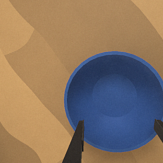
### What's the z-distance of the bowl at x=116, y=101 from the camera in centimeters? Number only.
17.6

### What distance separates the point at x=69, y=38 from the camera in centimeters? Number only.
18.4

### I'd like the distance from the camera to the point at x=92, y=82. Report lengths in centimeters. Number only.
17.7

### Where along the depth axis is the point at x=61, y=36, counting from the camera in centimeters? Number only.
18.6

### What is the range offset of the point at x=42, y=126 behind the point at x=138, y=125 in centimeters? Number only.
4.4

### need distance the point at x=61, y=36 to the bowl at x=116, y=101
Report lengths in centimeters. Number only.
9.6

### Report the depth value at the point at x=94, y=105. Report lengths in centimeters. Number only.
18.2

